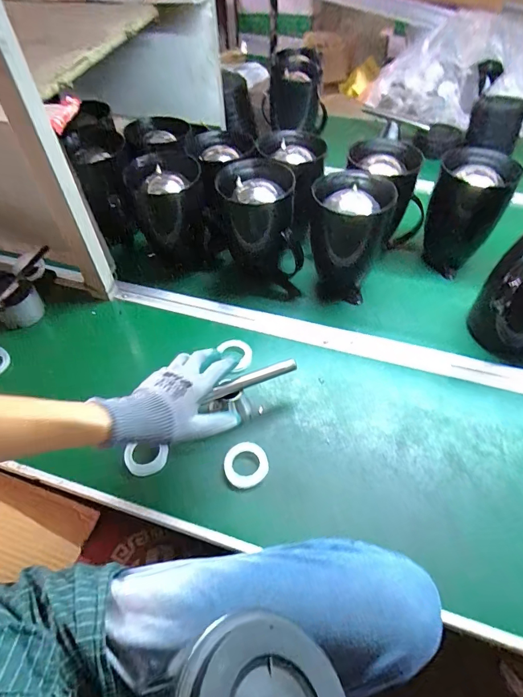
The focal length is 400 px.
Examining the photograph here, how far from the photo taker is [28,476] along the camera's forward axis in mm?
542

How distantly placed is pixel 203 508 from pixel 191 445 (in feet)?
0.27

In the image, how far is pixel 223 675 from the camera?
0.25m

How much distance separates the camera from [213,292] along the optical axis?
851 mm

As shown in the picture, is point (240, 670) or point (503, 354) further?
point (503, 354)

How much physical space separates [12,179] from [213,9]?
24.91 inches

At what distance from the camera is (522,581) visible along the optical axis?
1.565 ft

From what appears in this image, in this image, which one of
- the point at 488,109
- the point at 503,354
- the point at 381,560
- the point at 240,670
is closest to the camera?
the point at 240,670

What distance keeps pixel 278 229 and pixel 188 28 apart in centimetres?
56.0

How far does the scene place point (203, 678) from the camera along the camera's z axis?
9.63 inches

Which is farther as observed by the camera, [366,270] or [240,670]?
[366,270]

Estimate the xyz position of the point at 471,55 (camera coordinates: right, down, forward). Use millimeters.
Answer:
(830, -1158, 1584)

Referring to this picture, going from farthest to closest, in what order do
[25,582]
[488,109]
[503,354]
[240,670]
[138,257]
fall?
[488,109] > [138,257] > [503,354] > [25,582] > [240,670]

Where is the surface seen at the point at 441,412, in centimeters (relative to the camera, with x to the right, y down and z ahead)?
(26.4, 9.4, 58.8)

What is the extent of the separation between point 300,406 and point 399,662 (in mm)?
328

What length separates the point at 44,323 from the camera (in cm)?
71.6

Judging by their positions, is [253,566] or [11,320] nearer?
[253,566]

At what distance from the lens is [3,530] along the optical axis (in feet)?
1.80

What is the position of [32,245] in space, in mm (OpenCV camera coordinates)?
(-420, -189, 735)

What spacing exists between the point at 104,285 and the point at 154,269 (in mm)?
139

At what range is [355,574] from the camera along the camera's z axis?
0.35 metres

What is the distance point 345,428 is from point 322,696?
0.34 m

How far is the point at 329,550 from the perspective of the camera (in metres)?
0.39
